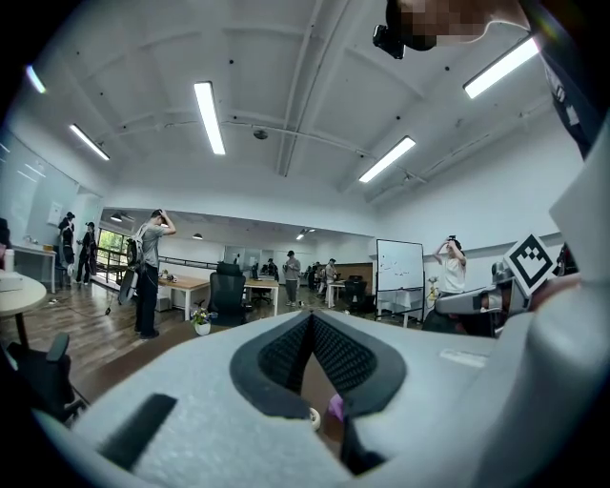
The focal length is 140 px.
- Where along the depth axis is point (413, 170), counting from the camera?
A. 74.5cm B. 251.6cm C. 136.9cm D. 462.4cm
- B
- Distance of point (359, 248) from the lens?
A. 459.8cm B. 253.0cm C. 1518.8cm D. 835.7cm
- A
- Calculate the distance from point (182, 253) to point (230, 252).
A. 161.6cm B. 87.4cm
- A
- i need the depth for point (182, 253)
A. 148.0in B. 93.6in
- A
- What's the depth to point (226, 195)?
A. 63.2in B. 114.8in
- B
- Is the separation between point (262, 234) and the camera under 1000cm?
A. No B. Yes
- B
